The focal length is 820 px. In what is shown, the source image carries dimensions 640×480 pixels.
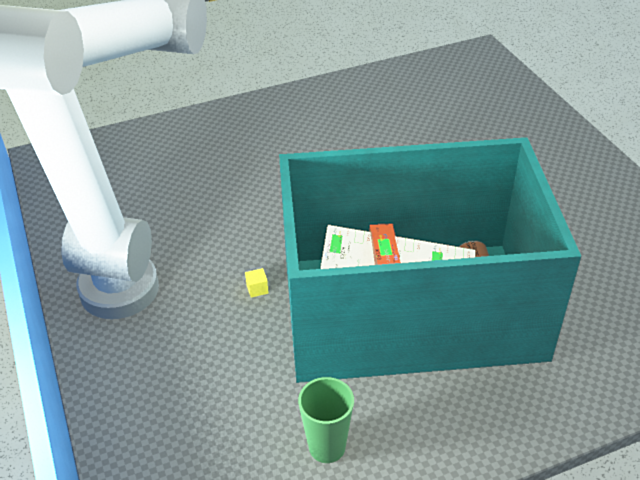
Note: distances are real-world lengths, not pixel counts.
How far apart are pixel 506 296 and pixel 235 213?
21.92 inches

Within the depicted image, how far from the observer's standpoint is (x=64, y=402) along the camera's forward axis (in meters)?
1.182

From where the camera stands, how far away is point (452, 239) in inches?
54.08

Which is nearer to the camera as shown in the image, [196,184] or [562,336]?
[562,336]

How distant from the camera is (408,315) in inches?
44.01

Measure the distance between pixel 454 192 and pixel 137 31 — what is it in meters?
0.538

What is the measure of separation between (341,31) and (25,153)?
205.8cm

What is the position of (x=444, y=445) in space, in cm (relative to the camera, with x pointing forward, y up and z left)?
(111.9, -28.0, -16.9)

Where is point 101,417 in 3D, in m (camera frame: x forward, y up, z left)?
(1.162, -0.251, 0.309)

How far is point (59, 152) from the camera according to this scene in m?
1.050

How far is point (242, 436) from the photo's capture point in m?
1.135

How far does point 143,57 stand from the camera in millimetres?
3308

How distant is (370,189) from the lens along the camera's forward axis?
50.50 inches

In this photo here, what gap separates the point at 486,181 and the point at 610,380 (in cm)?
35.1

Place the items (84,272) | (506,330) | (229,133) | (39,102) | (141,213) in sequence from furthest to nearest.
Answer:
1. (229,133)
2. (141,213)
3. (84,272)
4. (506,330)
5. (39,102)

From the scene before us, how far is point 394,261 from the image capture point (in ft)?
4.069

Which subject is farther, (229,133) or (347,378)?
(229,133)
